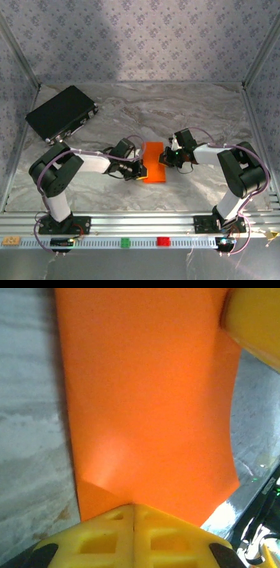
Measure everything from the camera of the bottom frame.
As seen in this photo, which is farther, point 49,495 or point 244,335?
point 244,335

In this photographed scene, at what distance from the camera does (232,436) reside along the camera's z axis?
0.159 meters

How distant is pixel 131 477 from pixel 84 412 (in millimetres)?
33

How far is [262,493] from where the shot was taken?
0.341 meters

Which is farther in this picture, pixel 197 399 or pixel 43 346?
pixel 197 399

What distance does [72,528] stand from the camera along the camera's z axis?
0.232 ft

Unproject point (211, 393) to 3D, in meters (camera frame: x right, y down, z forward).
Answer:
(0.031, -0.015, 0.107)

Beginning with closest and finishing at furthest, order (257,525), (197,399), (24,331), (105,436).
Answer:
(24,331)
(105,436)
(197,399)
(257,525)

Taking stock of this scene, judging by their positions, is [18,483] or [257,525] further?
[257,525]

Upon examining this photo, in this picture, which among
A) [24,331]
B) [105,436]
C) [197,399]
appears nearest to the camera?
[24,331]

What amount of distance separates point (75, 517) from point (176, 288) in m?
0.072

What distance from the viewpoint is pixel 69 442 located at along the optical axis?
60mm

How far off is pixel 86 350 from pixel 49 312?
11 millimetres

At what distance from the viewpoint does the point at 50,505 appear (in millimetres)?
62

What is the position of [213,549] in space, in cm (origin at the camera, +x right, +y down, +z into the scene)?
(1.8, 3.0, 6.1)

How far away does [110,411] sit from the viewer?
66 millimetres

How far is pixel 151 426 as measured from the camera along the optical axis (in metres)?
0.083

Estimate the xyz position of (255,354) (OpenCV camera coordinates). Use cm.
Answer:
(4.7, -3.0, 10.0)

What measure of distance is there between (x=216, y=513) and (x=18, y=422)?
0.619ft

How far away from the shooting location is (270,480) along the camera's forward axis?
0.364m

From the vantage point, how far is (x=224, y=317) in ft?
0.297

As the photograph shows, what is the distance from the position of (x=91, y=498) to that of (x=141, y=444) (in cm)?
2.4

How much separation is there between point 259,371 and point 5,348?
0.488 ft
